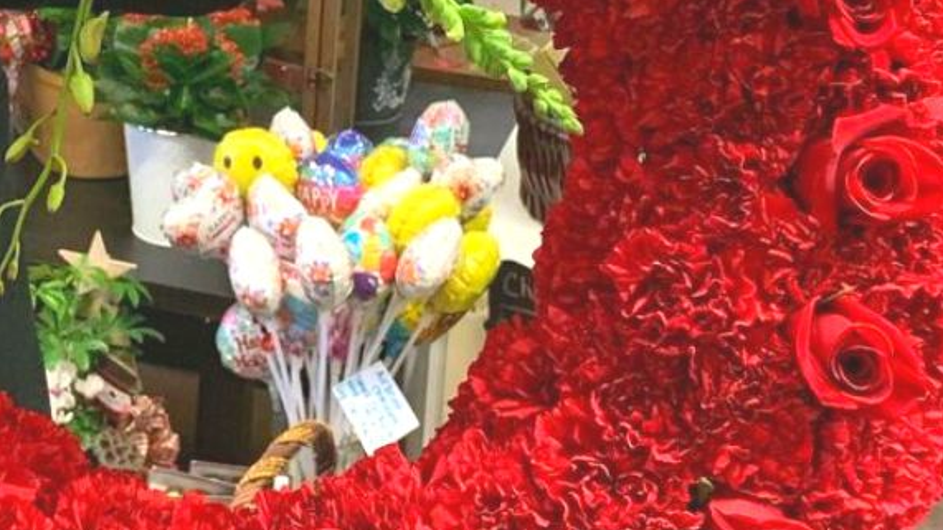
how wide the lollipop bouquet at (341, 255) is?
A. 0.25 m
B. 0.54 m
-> A
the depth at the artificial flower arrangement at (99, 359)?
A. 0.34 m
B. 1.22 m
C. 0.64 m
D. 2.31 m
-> D
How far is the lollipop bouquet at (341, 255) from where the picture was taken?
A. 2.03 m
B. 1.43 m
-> A
